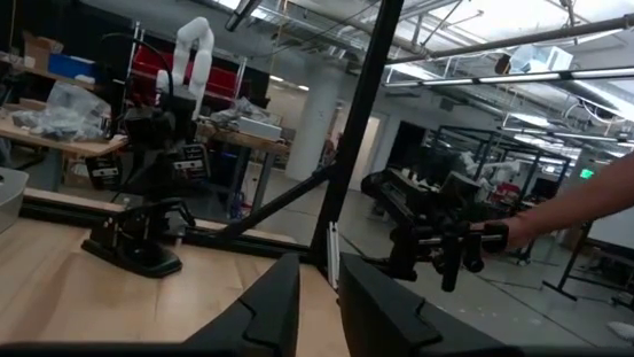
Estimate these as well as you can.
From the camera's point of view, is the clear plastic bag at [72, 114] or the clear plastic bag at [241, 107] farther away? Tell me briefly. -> It would be the clear plastic bag at [241, 107].
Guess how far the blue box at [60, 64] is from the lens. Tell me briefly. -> The camera is 3683 mm from the blue box at [60, 64].
